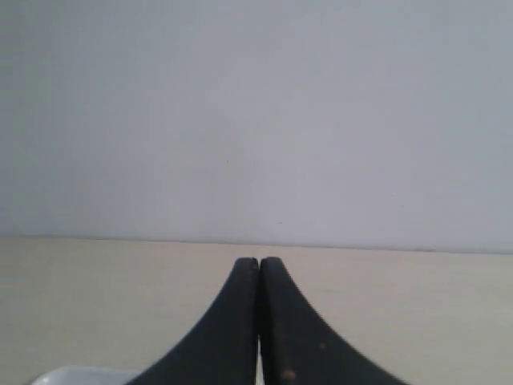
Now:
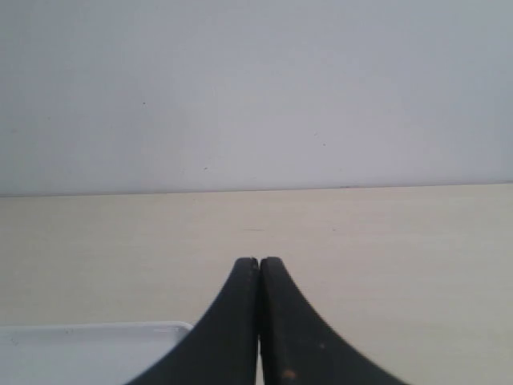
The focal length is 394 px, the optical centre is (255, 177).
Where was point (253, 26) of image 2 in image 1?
[334, 92]
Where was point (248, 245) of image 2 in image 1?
[323, 307]
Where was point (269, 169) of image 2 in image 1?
[344, 228]
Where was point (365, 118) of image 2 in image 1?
[447, 181]
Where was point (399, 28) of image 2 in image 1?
[485, 94]
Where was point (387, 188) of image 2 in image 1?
[472, 256]
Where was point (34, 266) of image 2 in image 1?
[123, 310]
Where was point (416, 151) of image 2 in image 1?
[505, 219]
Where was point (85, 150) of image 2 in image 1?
[171, 200]
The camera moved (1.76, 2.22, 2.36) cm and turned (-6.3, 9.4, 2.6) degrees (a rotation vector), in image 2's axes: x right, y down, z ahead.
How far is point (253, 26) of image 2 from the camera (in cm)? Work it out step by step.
In image 1: (334, 92)
Lens distortion: small
Without the rotation = (334, 92) rotated by (6.3, -9.4, -2.6) degrees = (265, 45)
Shift in y = 45 − 26 = 19 px
Pixels from centre = 45 − 177 = -132 px
Depth = (focal length × move down − pixels from centre × move ahead) / shift = (394 × 2.22 − (-132) × 2.36) / 19 = (874.68 − (-311.52)) / 19 = 1186.2 / 19 = 62.4 cm
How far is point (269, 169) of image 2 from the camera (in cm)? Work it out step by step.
In image 1: (344, 228)
Lens distortion: small
Without the rotation = (344, 228) rotated by (6.3, -9.4, -2.6) degrees = (279, 181)
Shift in y = 181 − 169 = 12 px
Pixels from centre = 181 − 177 = 4 px
Depth = (focal length × move down − pixels from centre × move ahead) / shift = (394 × 2.22 − 4 × 2.36) / 12 = (874.68 − 9.44) / 12 = 865.24 / 12 = 72.1 cm
